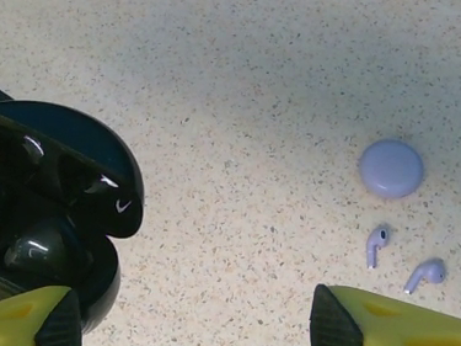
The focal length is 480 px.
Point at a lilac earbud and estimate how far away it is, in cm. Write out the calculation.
Position in the image: (430, 270)
Endpoints: (409, 280), (444, 267)
Apparent size = √((444 - 409)² + (280 - 267)²) = 37 px
Actual size ≈ 2.7 cm
Distance = focal length · actual size / apparent size = 480 · 2.7 / 37 = 35.0 cm
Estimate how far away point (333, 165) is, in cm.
41.7
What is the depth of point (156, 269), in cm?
41.3
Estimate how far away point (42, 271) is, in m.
0.098
